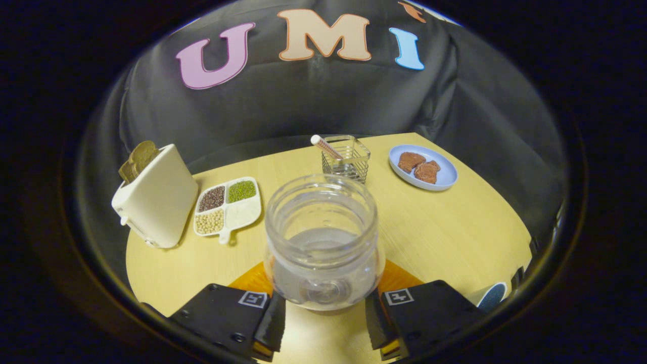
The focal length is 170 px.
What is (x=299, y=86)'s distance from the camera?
45.8cm

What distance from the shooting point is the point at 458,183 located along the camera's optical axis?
0.397 metres

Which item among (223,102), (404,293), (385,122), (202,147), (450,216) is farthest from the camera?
(385,122)

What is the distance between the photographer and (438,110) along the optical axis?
73.9cm

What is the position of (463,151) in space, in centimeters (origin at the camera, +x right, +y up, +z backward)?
(89.4, 27.9, -79.7)

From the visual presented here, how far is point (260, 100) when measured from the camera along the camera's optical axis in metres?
0.452

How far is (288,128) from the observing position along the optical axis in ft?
1.847

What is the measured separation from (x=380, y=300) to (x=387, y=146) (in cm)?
54.9

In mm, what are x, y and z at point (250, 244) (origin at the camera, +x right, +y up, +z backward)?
(-131, -111, -247)

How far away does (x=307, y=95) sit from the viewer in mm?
491

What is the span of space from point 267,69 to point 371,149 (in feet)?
1.535

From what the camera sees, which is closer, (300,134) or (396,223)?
(396,223)

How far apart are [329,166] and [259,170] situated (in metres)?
0.204

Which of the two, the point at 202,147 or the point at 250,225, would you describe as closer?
the point at 250,225

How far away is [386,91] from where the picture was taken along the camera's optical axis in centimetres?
56.0

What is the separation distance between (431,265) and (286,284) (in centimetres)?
26.0

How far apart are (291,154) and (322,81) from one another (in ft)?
1.086

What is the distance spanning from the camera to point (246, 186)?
13.36 inches

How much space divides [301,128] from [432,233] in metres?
0.563

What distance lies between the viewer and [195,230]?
0.237 m

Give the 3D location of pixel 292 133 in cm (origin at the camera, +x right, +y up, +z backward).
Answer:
(-13.2, 23.5, -58.3)

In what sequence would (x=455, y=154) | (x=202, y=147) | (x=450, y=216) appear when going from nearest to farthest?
1. (x=450, y=216)
2. (x=202, y=147)
3. (x=455, y=154)
